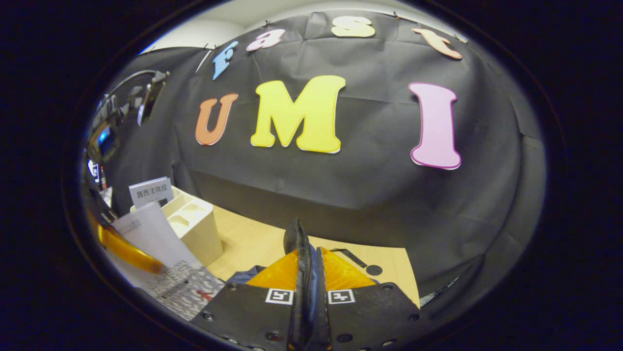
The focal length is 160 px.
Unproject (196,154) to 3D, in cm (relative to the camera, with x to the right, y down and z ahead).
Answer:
(-62.3, -22.7, 70.8)

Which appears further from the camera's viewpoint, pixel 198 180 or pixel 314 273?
pixel 198 180

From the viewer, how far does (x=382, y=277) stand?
379 millimetres

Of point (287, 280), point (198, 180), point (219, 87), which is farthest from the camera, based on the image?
point (198, 180)

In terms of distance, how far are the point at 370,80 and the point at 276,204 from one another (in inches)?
23.49

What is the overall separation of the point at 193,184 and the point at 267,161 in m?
0.604

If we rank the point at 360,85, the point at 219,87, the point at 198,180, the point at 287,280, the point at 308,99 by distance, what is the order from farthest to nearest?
1. the point at 198,180
2. the point at 219,87
3. the point at 308,99
4. the point at 360,85
5. the point at 287,280

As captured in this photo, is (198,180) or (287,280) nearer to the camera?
(287,280)

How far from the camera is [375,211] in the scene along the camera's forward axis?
0.467m

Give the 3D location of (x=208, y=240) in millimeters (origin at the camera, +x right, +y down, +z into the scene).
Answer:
(-269, 150, 348)

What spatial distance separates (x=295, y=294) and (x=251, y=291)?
23 mm

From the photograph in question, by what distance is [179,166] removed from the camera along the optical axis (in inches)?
31.92

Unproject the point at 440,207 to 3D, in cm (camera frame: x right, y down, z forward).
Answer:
(42.4, 6.1, 38.1)

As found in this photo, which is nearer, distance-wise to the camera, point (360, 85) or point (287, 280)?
point (287, 280)

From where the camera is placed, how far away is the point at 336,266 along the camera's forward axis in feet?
0.344

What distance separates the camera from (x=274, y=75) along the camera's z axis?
0.470 m

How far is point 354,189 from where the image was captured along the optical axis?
465 mm

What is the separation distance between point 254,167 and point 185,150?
60.9cm

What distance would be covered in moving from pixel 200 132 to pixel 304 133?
2.053ft

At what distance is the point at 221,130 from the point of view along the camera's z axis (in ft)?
2.033

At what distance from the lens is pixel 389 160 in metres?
0.401

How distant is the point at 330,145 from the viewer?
46.5 centimetres

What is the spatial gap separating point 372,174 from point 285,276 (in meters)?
0.414
